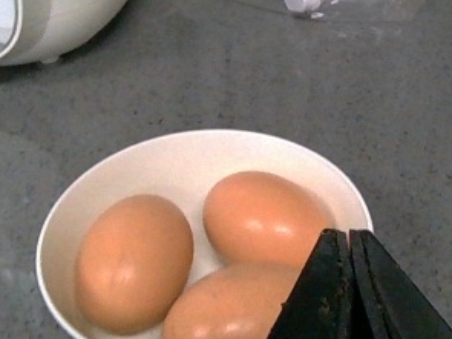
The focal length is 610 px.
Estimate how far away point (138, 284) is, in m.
0.209
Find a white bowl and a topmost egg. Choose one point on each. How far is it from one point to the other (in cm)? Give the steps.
White bowl: pixel (178, 167), depth ~ 26.3 cm
Topmost egg: pixel (262, 217), depth ~ 23.1 cm
Difference across the image ~ 4.0 cm
Depth difference = 26.3 - 23.1 = 3.2 cm
Total distance = sqrt(difference across the image**2 + depth difference**2) = sqrt(4.0**2 + 3.2**2) = 5.1 cm
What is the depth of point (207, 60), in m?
0.427
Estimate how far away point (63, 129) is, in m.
0.351
